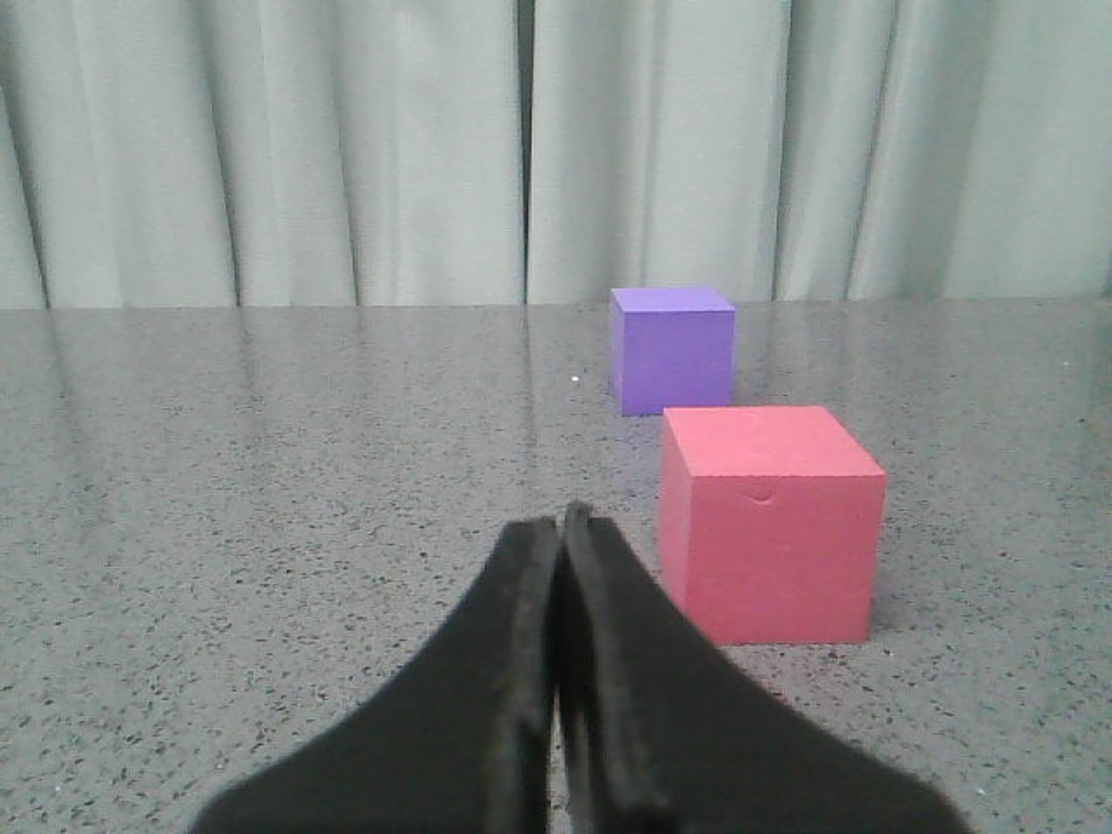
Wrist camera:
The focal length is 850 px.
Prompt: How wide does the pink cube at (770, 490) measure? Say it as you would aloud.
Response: eight centimetres

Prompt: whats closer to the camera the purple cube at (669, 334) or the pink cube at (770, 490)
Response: the pink cube

